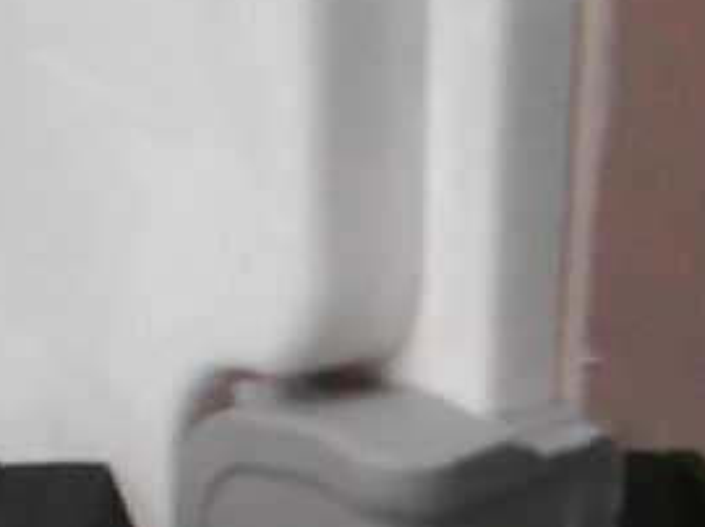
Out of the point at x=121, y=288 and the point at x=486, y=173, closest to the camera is the point at x=486, y=173.
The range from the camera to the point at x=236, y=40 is 92 millimeters.
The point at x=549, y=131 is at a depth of 90 millimeters.
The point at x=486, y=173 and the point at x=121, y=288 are 36 millimeters apart.
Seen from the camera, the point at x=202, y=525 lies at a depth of 100 millimeters.
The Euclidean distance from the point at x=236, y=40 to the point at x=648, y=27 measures 29 millimeters.
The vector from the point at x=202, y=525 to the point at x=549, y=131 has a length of 40 millimeters.
